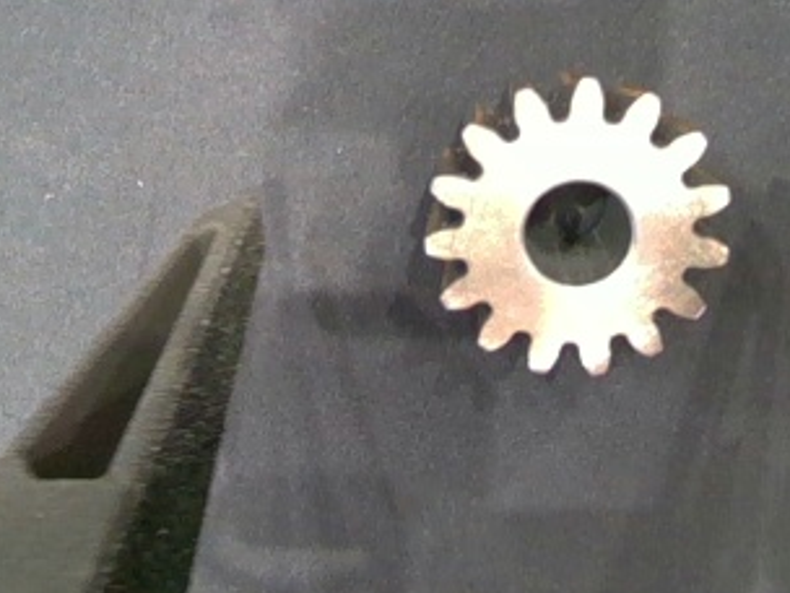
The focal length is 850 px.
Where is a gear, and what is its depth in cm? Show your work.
Pixel: (588, 152)
Edge pixels: (571, 341), (583, 78)
Apparent size = sqrt((583 - 571)**2 + (341 - 78)**2) = 263 px
Real size ~ 3.8 cm
Distance from the camera = focal length * real size / apparent size = 850 * 3.8 / 263 = 12.3 cm
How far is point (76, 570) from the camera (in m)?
0.068
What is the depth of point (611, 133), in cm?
11.9
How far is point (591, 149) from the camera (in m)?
0.119
